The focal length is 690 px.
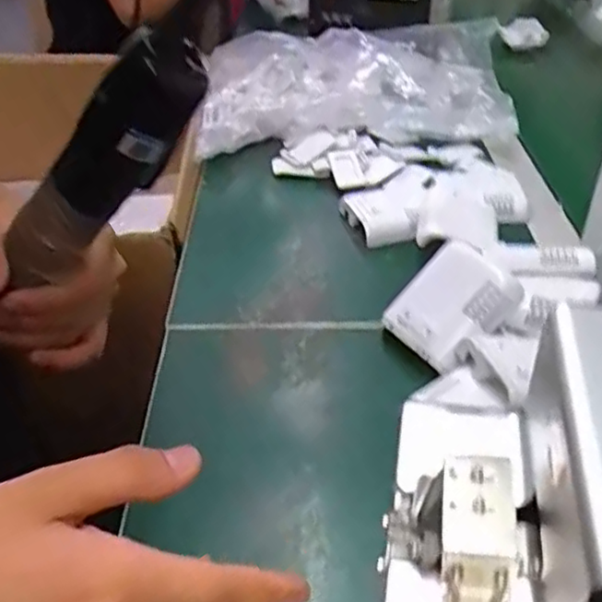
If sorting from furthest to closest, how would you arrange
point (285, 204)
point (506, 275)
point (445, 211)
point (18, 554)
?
point (285, 204)
point (445, 211)
point (506, 275)
point (18, 554)

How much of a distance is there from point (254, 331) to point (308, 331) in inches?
1.49

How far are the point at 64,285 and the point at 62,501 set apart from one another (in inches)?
5.90

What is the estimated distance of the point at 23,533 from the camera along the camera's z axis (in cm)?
24.0

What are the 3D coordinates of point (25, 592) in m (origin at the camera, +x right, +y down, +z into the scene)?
(-0.091, 0.096, 0.231)

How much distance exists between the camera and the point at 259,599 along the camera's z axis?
0.270 m

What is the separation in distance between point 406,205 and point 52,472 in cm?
39.7

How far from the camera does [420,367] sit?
0.468 meters

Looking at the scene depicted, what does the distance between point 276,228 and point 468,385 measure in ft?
0.949

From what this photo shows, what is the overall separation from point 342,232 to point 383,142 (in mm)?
143

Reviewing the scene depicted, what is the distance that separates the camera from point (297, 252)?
61.6 centimetres

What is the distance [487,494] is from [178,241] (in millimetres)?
379

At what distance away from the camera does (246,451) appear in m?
0.443

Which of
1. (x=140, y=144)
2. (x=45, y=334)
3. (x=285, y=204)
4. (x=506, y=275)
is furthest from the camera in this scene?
(x=285, y=204)

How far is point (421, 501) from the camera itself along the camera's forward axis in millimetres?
275

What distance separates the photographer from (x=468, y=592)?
0.245m

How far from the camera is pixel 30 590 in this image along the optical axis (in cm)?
23.1

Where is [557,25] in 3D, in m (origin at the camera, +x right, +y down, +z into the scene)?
(0.419, -0.451, 1.106)

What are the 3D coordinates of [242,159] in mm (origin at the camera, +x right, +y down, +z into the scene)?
(-58, -141, 684)

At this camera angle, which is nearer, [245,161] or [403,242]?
[403,242]

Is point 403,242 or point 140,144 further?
point 403,242

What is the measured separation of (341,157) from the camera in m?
0.659
